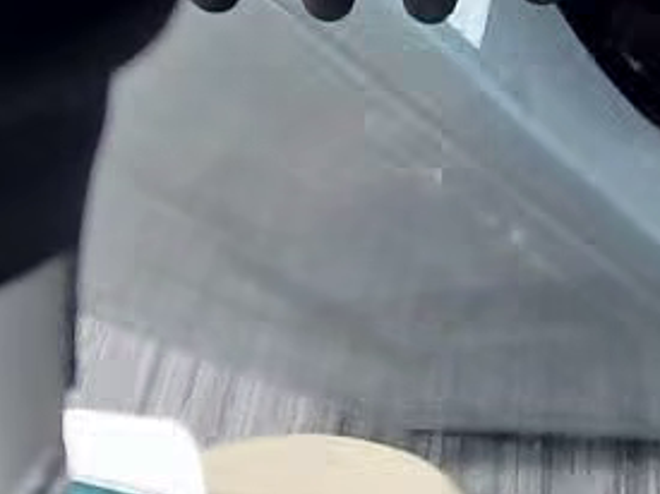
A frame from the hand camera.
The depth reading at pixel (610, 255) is 29.6 centimeters.
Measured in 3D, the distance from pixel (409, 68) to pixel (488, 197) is 7.8 centimeters.
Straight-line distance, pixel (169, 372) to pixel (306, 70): 89.9 centimeters.
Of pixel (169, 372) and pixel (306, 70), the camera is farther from pixel (169, 372).
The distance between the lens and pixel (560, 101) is 24.2 centimeters.
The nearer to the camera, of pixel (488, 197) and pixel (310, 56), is pixel (310, 56).
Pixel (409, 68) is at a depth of 21.5 centimeters.
